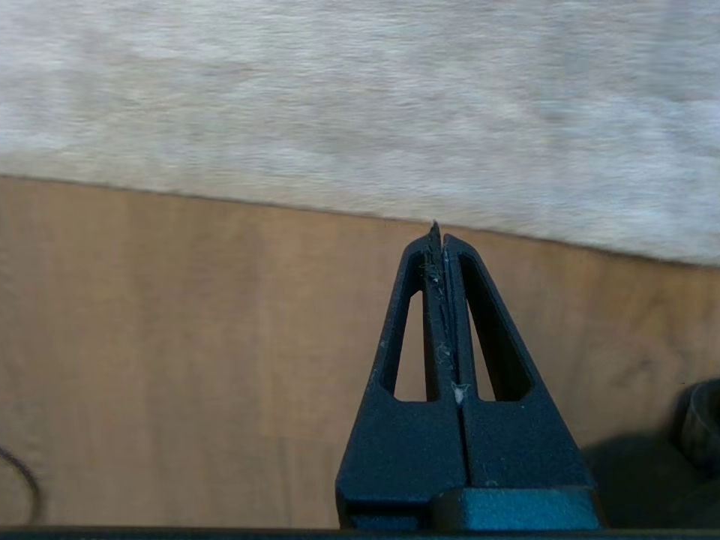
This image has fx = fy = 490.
**Where along the depth axis is the surface at (364, 22), counting from the camera in mm? No need to be exact. Return JSON.**
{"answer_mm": 393}

**How far off is the surface at (578, 371) from whoever took this picture in mm? No need to be exact. Return JSON.**
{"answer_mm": 507}

**Is the surface at (176, 53) nearer to the point the photo was taken from than the surface at (52, 340)? Return JSON.**
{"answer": true}

**Give the depth of the surface at (542, 34) relative to the camera. In mm, please. No need to be exact. Return JSON.**
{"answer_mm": 381}

**Less than 600 mm from the camera: is that where the surface at (505, 191) is? Return JSON.**
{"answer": true}

